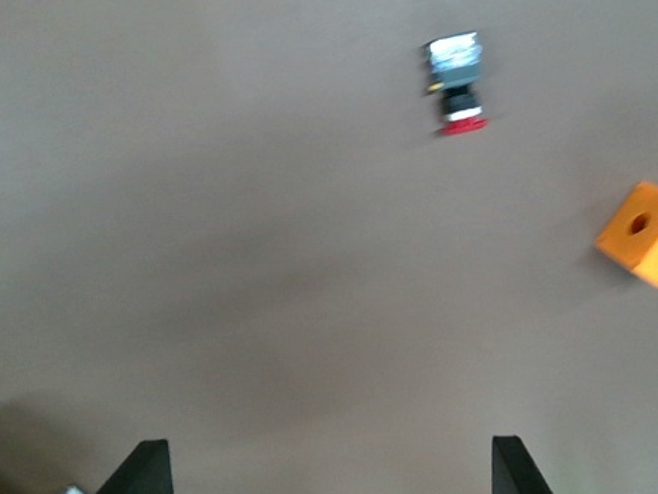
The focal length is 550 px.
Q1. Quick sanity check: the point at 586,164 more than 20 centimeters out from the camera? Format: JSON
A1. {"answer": true}

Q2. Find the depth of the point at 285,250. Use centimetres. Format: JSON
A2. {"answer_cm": 50.8}

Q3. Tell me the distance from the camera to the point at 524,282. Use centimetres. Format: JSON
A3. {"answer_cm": 51.9}

